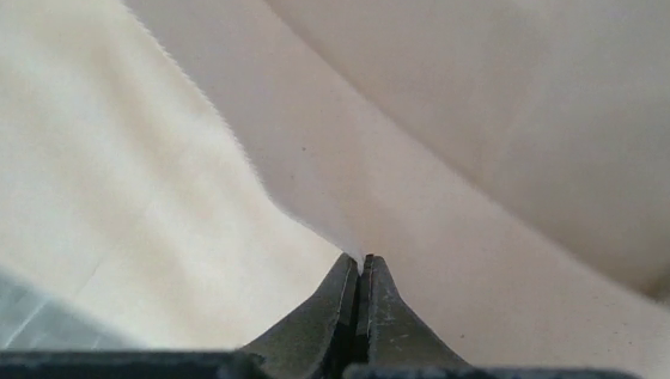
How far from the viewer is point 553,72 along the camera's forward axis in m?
0.18

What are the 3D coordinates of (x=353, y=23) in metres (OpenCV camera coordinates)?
(0.007, -0.062, 0.196)

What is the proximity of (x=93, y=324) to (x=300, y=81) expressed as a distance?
190mm

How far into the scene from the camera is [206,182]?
240 mm

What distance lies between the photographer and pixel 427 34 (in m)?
0.19

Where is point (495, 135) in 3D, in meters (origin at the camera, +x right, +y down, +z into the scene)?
(0.064, -0.021, 0.199)

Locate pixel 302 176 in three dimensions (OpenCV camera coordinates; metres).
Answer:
(-0.012, -0.005, 0.200)

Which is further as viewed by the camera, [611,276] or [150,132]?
[150,132]

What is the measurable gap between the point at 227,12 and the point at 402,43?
0.218 ft

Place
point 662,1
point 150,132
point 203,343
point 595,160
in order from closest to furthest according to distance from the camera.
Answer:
1. point 662,1
2. point 595,160
3. point 150,132
4. point 203,343

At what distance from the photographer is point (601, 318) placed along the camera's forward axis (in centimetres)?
19.7

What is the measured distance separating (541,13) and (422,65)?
0.05 meters

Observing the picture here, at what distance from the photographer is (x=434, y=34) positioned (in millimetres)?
190

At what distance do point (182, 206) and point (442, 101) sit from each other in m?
0.13

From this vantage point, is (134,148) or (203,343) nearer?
(134,148)

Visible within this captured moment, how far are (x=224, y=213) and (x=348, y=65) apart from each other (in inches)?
3.62

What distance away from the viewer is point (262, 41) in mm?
201

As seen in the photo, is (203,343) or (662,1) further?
(203,343)

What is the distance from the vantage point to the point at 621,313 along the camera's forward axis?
197mm

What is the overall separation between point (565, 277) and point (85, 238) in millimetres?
230

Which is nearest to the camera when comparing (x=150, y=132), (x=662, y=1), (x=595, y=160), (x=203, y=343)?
(x=662, y=1)

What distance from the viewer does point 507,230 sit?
0.676 ft

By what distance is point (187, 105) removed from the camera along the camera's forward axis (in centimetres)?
22.7
